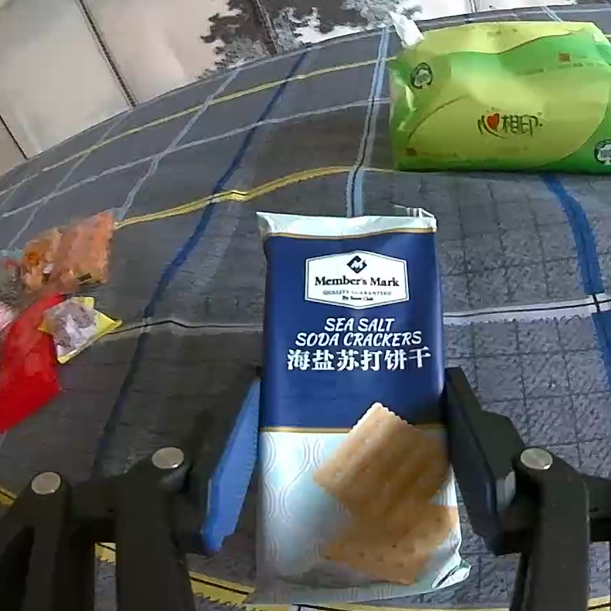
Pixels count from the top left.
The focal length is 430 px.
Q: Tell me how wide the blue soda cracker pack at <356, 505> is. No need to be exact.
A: 2 inches
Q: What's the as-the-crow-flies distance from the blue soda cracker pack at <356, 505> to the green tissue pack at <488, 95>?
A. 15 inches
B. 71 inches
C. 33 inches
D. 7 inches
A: D
